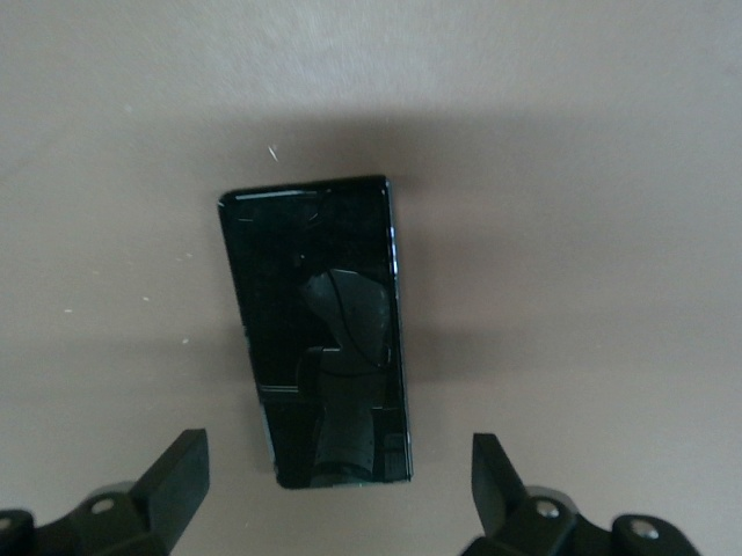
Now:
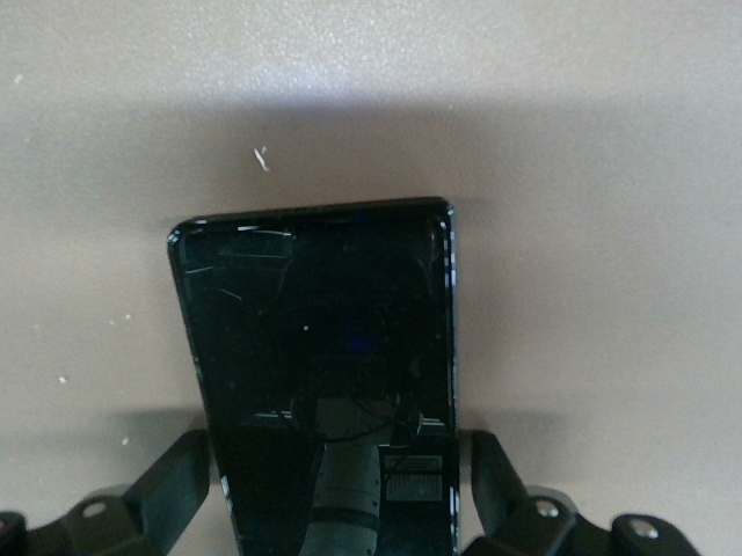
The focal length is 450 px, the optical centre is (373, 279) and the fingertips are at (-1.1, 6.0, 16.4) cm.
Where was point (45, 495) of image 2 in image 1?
[127, 392]
